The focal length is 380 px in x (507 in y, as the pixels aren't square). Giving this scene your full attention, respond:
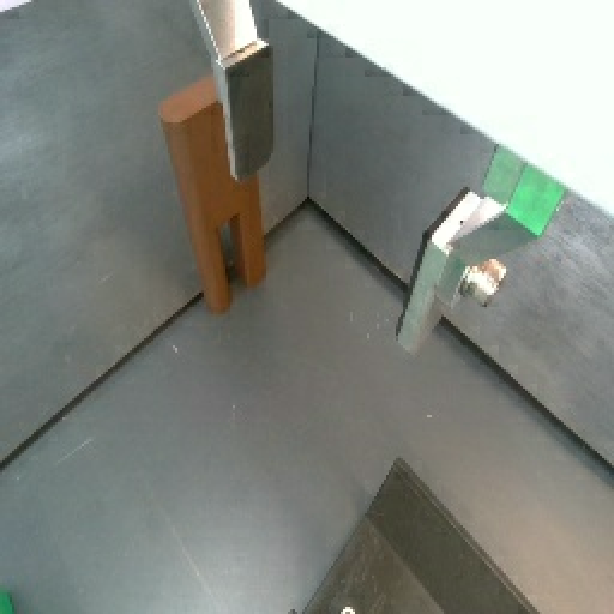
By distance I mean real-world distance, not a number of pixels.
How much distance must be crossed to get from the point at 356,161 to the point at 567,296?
206 mm

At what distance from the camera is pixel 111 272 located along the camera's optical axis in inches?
12.28

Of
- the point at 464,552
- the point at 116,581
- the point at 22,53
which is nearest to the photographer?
the point at 464,552

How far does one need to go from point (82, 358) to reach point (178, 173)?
5.69 inches

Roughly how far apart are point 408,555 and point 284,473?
0.10 meters

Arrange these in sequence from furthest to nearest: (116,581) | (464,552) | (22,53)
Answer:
(22,53)
(116,581)
(464,552)

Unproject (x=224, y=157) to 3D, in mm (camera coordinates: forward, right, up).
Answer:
(266, -54, 81)

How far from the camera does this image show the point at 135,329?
0.32m

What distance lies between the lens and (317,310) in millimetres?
352

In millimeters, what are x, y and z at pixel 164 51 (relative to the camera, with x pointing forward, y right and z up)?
(327, -119, 170)

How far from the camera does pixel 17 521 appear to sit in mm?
266

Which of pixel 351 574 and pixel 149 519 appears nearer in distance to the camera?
pixel 351 574

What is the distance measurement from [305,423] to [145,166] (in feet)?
0.70

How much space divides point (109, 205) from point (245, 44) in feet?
0.74

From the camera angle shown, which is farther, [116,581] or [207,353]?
[207,353]

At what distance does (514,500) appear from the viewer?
27.3 cm

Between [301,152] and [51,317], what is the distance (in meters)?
0.26

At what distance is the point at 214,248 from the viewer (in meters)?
0.30

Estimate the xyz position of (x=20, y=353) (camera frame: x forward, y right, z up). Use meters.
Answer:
(0.281, -0.211, -0.025)

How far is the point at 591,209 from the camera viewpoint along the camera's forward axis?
28.2 centimetres

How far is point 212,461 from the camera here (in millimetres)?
286

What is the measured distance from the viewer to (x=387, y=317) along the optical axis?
348 mm
